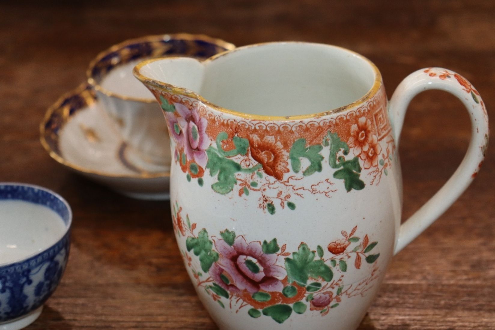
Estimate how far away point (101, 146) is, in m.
0.85
